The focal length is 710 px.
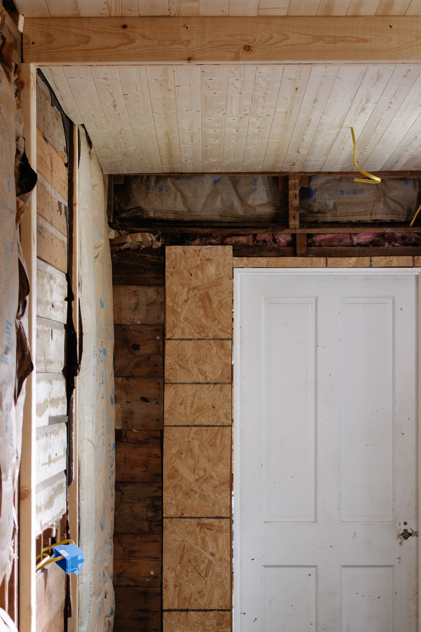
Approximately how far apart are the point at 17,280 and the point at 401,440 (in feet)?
8.27

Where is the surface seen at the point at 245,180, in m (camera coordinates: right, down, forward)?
(0.20, -0.76, 4.05)

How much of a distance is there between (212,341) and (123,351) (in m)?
0.51

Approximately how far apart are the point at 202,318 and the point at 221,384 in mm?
366

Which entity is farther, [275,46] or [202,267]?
[202,267]

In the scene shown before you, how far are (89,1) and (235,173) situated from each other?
1857mm

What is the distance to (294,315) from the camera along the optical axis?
152 inches

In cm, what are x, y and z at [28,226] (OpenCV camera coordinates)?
(-56, -28, 222)

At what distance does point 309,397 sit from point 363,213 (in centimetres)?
108

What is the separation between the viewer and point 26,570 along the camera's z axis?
2.14m

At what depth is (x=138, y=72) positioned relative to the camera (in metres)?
2.64

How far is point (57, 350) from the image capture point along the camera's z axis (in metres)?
2.70

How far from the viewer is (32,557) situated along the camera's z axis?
7.14ft

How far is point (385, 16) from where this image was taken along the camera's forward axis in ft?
7.64

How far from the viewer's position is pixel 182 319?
151 inches

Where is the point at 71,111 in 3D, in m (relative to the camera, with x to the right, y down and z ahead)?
(-0.57, -0.84, 2.98)

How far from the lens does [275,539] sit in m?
3.75

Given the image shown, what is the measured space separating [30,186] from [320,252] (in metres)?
2.11

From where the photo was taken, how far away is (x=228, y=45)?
232 cm

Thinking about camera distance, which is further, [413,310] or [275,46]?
[413,310]

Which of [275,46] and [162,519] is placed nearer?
[275,46]
